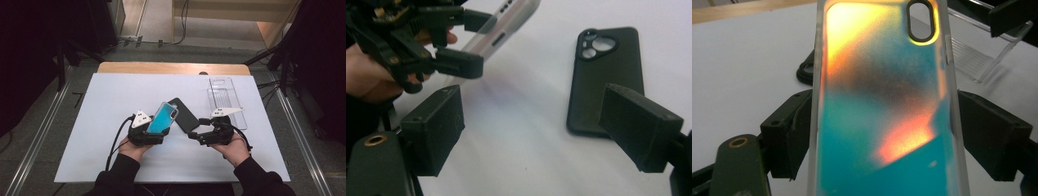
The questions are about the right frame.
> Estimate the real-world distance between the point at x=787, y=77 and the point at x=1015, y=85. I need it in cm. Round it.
34
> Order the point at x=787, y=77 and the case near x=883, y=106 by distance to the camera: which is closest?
case near x=883, y=106
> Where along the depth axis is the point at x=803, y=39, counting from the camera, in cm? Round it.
28
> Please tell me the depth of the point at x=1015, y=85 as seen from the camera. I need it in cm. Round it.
28
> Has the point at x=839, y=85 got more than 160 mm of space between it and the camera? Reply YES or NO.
NO
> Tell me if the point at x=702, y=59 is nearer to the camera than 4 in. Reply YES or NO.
NO
